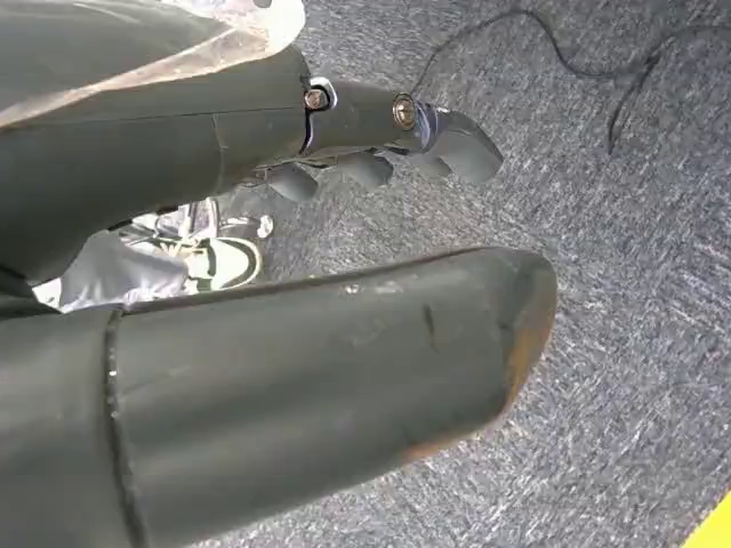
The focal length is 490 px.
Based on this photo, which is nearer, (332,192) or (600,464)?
(600,464)

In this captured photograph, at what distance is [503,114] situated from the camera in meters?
0.782

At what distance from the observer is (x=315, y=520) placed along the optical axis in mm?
824

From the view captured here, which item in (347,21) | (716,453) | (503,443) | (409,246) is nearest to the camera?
(716,453)

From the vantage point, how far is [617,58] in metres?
0.676

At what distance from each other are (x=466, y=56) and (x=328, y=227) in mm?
402

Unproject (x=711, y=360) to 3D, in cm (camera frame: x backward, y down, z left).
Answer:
(-53.8, 9.7, -38.9)

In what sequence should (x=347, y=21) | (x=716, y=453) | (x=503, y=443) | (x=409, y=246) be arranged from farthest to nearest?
(x=347, y=21)
(x=409, y=246)
(x=503, y=443)
(x=716, y=453)

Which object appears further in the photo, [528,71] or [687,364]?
[528,71]

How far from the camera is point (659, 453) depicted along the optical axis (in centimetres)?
55.0

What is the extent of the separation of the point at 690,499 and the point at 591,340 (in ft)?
0.661

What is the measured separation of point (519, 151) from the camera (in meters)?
0.749

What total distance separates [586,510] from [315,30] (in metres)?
1.098

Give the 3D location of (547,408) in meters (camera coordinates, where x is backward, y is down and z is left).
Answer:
(-0.643, 0.178, -0.242)

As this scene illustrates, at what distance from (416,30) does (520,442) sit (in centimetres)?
77.1

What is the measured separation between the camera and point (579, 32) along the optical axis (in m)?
0.724

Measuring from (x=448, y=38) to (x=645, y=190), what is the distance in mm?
476

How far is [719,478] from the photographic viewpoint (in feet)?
1.680

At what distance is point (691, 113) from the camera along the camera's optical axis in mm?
600

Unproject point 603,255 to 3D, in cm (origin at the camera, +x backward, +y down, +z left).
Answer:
(-63.6, -2.5, -31.3)

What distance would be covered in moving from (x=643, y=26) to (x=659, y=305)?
0.388 meters

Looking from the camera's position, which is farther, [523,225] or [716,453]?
[523,225]

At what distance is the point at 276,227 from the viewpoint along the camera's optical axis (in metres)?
1.063
